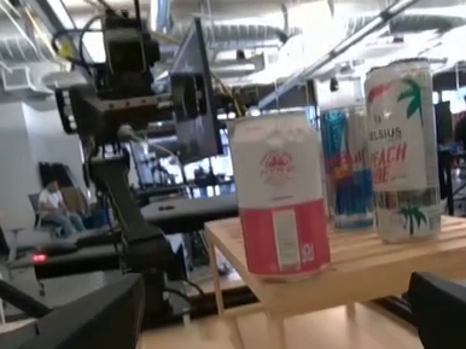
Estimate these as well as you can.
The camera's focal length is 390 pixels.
Check the length of the can seen at (398, 83). Use inches. Tell me briefly.
around 6.1 inches
Compute the depth of the can seen at (398, 83) in camera coordinates. Use inches. Answer in a sentence.
It's roughly 12.8 inches from the lens.
I'm curious how wide the can seen at (398, 83) is. Use inches. Tell me briefly.
roughly 2.2 inches
